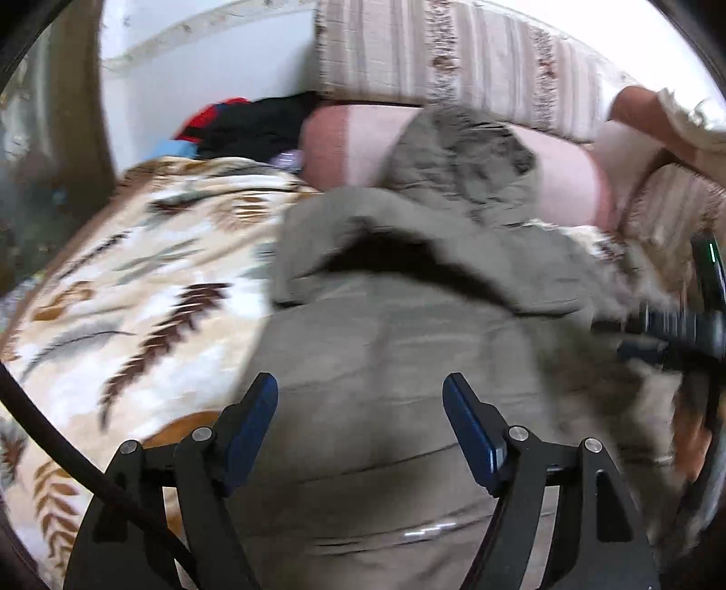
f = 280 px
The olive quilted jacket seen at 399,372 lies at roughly 20.5 centimetres from the camera.
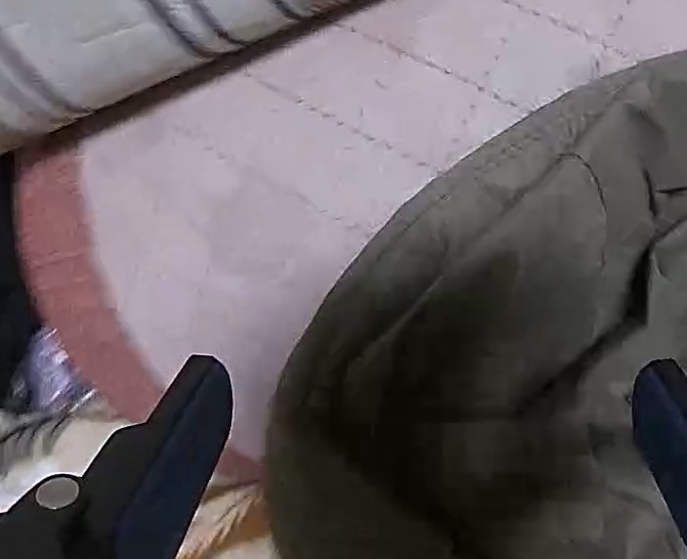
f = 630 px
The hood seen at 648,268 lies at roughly 16.0 centimetres from the camera.
